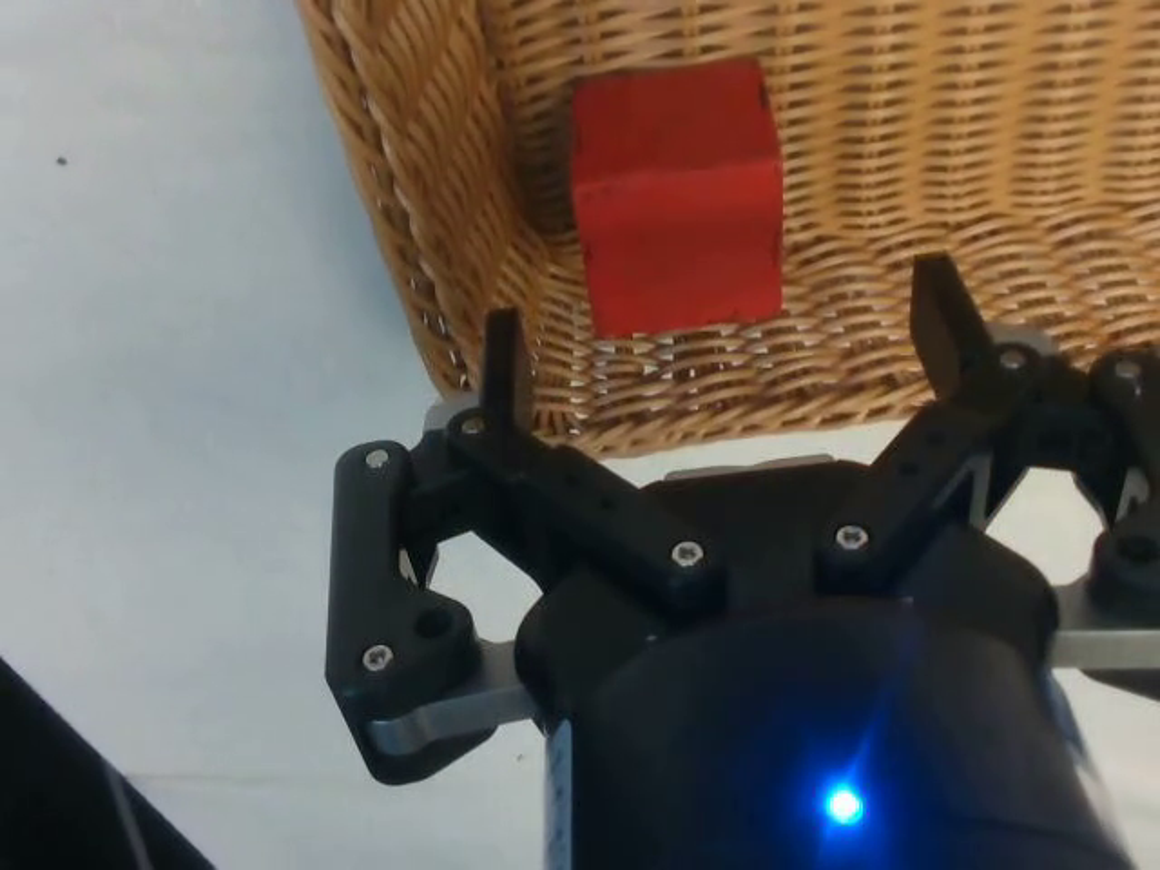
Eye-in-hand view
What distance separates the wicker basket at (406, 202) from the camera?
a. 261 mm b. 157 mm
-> a
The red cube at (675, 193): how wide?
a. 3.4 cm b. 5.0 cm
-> b
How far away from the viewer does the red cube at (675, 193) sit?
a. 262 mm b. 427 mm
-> a
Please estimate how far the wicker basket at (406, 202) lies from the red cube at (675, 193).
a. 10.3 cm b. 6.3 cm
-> b
